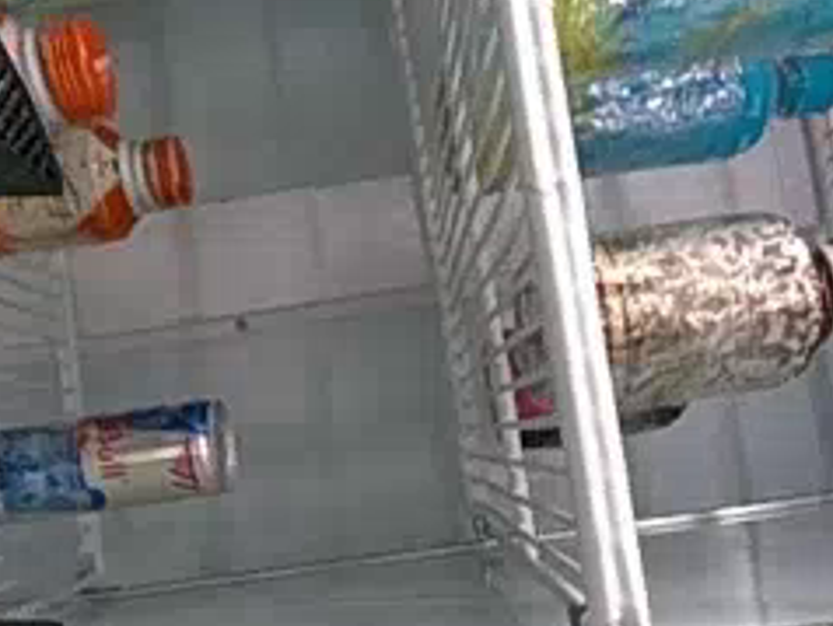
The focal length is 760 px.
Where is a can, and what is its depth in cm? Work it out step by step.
Pixel: (106, 459)
Endpoints: (94, 418), (108, 508)
Size in the image = sqrt((108 - 94)^2 + (508 - 418)^2) = 91 px
Physical size ≈ 4.8 cm
Depth = focal length * physical size / size in the image = 760 * 4.8 / 91 = 40.1 cm
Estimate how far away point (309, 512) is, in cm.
54.7
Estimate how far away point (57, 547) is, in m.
0.551
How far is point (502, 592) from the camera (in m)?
0.376
